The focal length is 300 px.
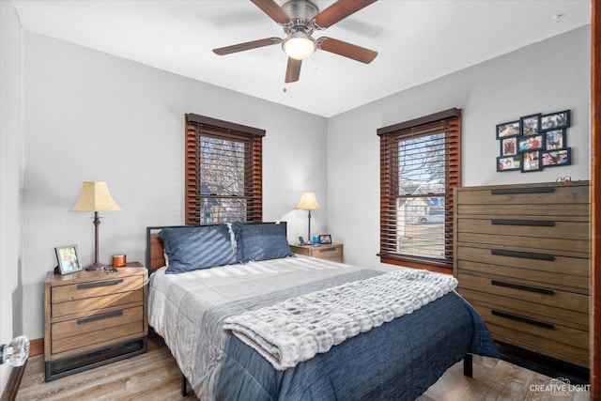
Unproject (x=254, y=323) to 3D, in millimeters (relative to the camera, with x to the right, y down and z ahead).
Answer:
(-209, 554, 1350)

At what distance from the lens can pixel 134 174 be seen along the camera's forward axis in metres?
2.90

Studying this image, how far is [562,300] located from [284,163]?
3.11 m

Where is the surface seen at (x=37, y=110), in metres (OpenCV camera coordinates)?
(-2.15, -0.74, 2.45)

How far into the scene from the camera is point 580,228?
80.7 inches

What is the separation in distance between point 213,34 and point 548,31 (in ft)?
8.95

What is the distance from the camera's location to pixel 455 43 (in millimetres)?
2609

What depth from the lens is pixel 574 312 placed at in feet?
6.77

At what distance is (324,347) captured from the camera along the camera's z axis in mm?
1219

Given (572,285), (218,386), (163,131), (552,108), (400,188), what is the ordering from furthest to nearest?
(400,188) > (163,131) > (552,108) > (572,285) > (218,386)

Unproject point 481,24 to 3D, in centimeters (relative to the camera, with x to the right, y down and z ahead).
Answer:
(141, -137, 234)

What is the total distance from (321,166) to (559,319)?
125 inches

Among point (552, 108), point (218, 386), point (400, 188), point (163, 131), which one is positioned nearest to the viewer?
point (218, 386)

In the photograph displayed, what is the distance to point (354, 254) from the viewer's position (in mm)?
4176

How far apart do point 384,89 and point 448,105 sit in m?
0.77

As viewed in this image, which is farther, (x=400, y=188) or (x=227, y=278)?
(x=400, y=188)

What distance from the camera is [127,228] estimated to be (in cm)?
284

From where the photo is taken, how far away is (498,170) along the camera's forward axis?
2.81 meters

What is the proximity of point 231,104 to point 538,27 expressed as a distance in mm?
2983

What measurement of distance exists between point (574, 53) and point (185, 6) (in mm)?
3025

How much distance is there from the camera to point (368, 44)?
8.57 feet

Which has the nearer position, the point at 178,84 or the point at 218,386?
the point at 218,386
